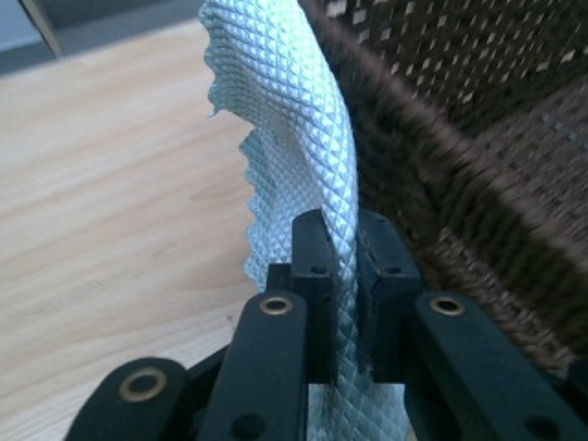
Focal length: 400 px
For this photo, is the surface at (276, 37) or the surface at (142, 208) closer to the camera? The surface at (276, 37)
Give the depth of the surface at (39, 114) relative to the camera. 11.4 in
Of the surface at (515, 147) and the surface at (372, 278), which one is farther from the camera? The surface at (515, 147)
What's the z-distance of the surface at (83, 155) from the camera? 10.6 in
